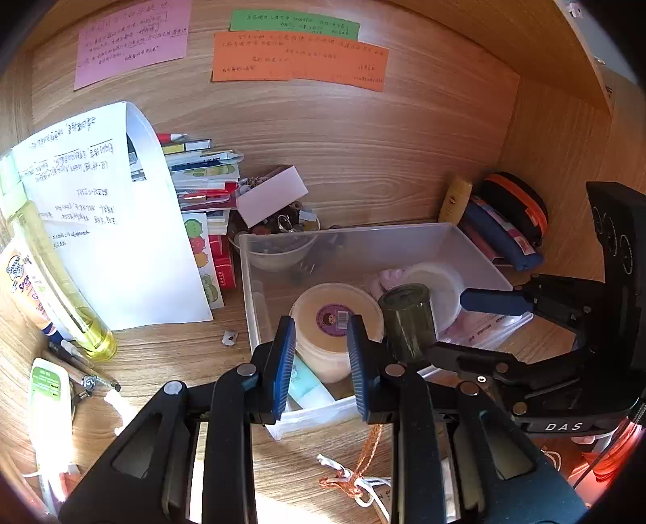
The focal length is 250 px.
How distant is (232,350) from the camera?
0.212 metres

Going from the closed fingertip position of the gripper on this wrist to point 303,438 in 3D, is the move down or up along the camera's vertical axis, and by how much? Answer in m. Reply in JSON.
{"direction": "down", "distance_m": 0.106}

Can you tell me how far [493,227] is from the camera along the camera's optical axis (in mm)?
341

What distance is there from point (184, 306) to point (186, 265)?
53 millimetres

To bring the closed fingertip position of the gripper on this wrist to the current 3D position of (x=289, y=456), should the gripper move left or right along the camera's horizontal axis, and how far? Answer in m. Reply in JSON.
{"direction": "left", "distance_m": 0.026}

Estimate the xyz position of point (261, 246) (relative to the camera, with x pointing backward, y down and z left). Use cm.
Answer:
(-22.9, -1.4, 5.9)

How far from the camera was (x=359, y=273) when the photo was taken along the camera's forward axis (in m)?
0.296

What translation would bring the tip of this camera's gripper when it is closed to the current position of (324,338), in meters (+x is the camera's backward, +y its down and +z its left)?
(-0.028, 0.017, 0.000)

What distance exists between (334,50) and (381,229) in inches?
8.72

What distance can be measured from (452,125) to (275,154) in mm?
291

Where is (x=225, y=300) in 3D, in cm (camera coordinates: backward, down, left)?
(-25.4, 4.3, 10.7)

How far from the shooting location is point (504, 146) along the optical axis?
1.231 feet

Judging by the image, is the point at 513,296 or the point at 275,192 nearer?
the point at 513,296

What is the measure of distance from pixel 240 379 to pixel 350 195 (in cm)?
32.2

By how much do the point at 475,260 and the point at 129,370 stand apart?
15.47 inches

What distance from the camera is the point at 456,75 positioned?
0.865 ft

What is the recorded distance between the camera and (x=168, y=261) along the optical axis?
0.176 metres

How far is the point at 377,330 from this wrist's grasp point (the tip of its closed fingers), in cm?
5.2

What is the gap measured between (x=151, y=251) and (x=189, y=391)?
0.140m

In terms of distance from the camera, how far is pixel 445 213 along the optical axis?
0.405 m

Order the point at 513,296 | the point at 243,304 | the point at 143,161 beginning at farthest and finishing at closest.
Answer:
the point at 243,304 > the point at 513,296 > the point at 143,161

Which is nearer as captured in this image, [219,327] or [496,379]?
[496,379]

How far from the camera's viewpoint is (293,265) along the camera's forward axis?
0.866 feet

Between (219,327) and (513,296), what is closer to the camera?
(513,296)

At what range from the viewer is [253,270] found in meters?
0.250

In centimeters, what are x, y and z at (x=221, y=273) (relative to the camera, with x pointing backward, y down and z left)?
(-23.1, 1.2, 10.1)

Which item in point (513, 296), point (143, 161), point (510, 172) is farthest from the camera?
point (510, 172)
